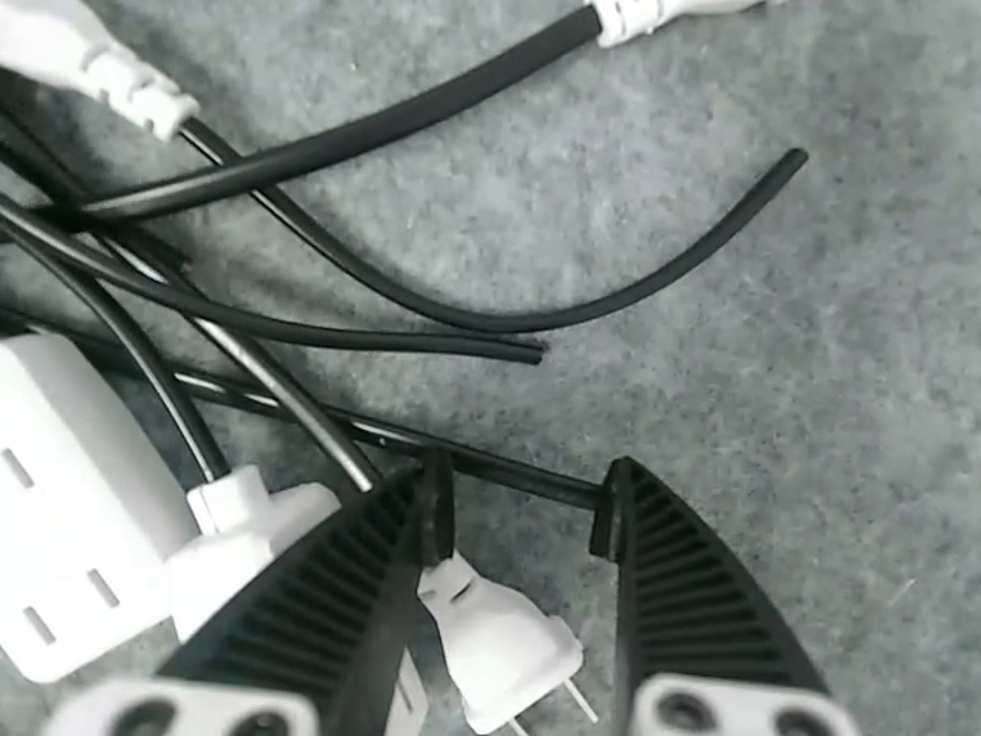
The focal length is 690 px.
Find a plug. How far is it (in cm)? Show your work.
Location: (509, 652)
Edges: (448, 667), (563, 623)
Size in pixels = √((563 − 448)² + (667 − 623)²) = 123 px
Real size ≈ 2.2 cm
Depth = focal length × real size ÷ size in pixels = 690 × 2.2 ÷ 123 = 12.3 cm
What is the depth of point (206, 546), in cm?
10.1
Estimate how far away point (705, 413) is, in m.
0.136
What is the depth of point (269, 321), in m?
0.117
